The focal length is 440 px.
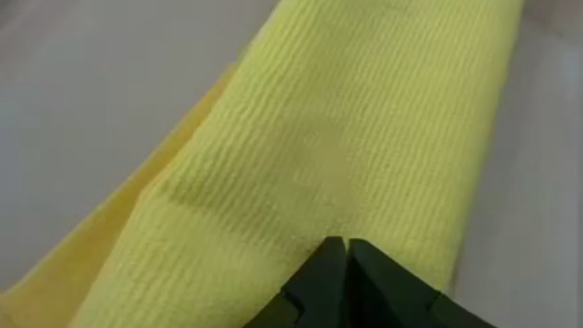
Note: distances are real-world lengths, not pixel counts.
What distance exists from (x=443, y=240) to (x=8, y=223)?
0.343 feet

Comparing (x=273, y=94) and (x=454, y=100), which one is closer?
(x=273, y=94)

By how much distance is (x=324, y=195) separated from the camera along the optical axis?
112mm

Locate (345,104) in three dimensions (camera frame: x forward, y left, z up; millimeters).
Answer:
(122, -15, 16)

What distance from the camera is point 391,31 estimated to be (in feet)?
0.449

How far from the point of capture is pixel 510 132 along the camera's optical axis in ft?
0.512

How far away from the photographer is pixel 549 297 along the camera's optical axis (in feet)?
0.432

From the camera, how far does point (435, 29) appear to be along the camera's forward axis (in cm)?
14.3

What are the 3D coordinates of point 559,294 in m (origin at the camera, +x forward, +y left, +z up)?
(0.133, -0.084, -0.041)

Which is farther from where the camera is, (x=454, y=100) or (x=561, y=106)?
(x=561, y=106)

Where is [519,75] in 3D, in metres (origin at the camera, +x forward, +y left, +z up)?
(0.172, -0.090, 0.035)

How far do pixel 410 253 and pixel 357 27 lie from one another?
0.221 feet

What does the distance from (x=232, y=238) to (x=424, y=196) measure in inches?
2.15

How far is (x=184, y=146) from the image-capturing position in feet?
0.346

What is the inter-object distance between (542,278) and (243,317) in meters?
0.098

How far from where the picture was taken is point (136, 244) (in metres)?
0.092

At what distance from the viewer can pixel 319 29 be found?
124 mm

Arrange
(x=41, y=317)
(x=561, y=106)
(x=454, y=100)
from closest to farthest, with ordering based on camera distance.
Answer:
(x=41, y=317)
(x=454, y=100)
(x=561, y=106)

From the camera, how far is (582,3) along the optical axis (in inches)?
8.34

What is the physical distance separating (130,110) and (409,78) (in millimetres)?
80

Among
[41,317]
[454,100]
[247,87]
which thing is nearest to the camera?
[41,317]

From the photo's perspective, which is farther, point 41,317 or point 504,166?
point 504,166

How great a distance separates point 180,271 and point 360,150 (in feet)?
0.187
